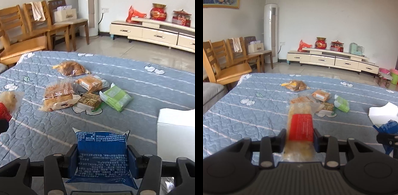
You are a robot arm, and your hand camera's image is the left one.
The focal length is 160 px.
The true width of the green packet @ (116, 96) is 5.2 centimetres.
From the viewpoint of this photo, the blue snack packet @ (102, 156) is 12.0 centimetres away.
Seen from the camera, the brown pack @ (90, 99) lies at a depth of 31.5 centimetres.
